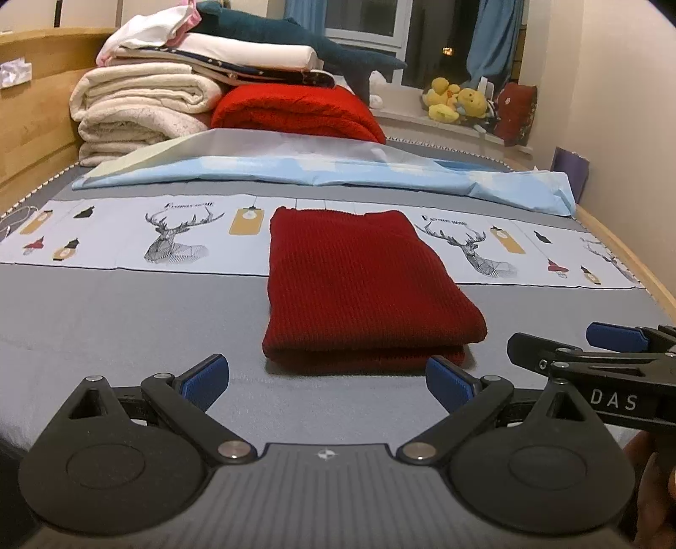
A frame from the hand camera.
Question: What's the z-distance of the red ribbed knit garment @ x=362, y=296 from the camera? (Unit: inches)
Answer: About 13.7 in.

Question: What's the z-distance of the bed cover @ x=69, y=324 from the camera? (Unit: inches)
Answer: About 13.2 in.

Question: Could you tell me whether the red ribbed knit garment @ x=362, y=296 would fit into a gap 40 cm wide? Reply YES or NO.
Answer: YES.

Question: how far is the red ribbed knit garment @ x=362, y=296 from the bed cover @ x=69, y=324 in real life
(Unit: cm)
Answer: About 41.7 cm.

